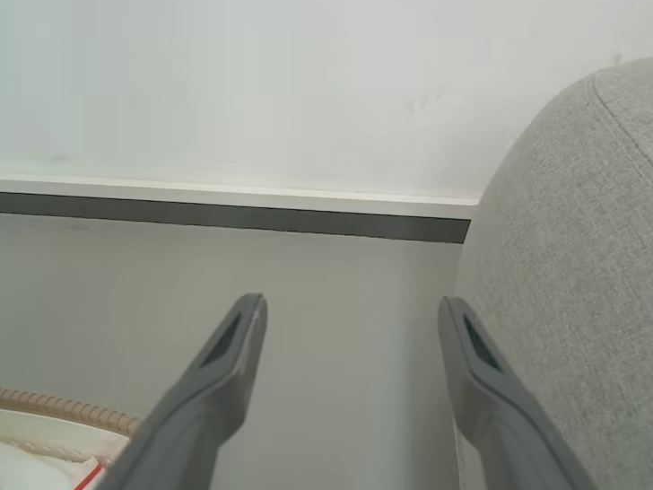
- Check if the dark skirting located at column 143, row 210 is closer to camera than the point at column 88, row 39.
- No.
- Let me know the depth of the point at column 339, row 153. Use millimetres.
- Approx. 570 millimetres.
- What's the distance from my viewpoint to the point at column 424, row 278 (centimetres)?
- Approx. 56.8 centimetres.
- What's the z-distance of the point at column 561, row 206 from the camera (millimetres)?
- Approx. 187 millimetres.
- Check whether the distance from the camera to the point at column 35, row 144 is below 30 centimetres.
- No.
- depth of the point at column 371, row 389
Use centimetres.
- Approx. 44.5 centimetres.
